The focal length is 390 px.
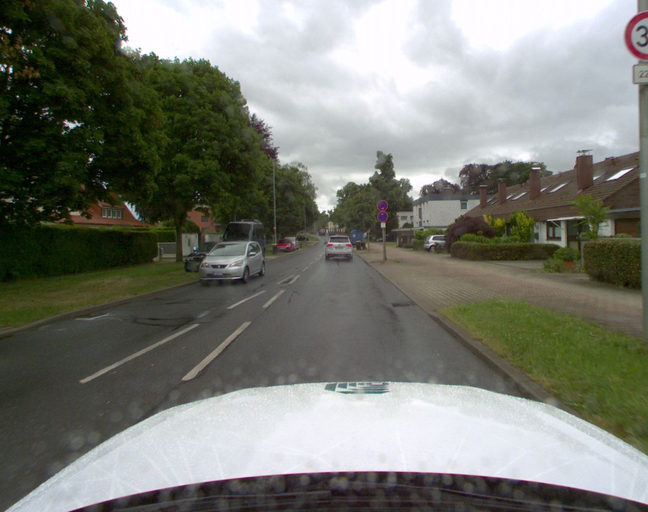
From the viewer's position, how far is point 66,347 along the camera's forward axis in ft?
20.7

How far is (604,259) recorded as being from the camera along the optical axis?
985cm

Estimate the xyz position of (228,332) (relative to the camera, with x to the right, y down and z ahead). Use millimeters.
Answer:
(-1553, 1249, 6751)

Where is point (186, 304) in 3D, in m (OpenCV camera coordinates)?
(-3.24, 1.14, 9.73)

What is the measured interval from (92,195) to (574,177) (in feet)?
93.0

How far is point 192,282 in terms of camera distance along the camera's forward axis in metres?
14.3

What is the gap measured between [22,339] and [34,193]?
494 cm

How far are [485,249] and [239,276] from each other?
1359 cm

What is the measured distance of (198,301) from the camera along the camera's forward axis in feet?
33.5

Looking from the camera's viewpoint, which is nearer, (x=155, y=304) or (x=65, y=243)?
(x=155, y=304)

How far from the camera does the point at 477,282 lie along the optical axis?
1093 centimetres

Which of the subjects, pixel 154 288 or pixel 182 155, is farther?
pixel 182 155

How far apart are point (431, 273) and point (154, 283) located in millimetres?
9725

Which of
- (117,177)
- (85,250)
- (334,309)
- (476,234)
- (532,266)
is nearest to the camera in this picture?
(334,309)

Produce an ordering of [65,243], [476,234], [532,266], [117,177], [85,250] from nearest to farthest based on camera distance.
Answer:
[117,177], [532,266], [65,243], [85,250], [476,234]

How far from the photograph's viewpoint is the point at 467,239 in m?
24.6

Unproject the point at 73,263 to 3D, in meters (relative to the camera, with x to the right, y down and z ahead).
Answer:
(-12.08, 0.29, 20.05)

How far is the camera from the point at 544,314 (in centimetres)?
600

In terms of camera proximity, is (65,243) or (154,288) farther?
(65,243)

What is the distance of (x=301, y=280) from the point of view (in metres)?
13.9

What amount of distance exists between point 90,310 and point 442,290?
27.5ft

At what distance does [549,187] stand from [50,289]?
30008 mm

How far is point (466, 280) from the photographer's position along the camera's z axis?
1158cm
